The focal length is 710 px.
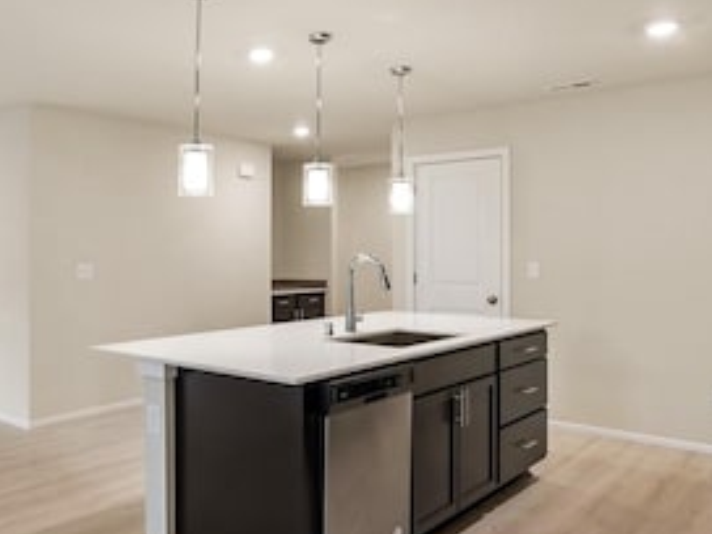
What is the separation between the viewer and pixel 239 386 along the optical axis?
264cm

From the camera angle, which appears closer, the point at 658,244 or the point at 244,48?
the point at 244,48

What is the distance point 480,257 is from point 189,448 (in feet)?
12.0

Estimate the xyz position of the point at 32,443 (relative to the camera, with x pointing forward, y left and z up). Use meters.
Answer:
(4.60, 2.25, -1.24)

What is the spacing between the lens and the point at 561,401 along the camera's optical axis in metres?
5.79

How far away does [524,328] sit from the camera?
4.24 metres

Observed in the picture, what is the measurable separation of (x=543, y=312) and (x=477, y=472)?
225 centimetres

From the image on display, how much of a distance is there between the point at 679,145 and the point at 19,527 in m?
4.72

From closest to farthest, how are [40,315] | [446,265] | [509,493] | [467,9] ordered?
[467,9] < [509,493] < [40,315] < [446,265]

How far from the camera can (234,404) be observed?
2.67 meters

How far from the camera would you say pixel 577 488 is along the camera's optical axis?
174 inches

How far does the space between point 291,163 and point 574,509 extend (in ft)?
20.5

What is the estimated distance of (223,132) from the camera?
6.66 meters

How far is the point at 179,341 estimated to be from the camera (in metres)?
3.15

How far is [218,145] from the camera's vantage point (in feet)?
22.3

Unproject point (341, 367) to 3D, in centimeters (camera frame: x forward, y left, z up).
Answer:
(261, 8, -36)

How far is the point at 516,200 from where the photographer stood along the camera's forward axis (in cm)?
585

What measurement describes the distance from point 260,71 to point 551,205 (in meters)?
2.47

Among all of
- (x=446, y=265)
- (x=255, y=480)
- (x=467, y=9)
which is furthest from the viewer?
(x=446, y=265)

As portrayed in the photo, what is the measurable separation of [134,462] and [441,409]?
6.79 ft

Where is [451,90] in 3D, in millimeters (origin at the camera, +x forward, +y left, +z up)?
(5288, -598, 1244)

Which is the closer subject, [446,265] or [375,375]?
[375,375]

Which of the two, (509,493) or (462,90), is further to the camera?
(462,90)
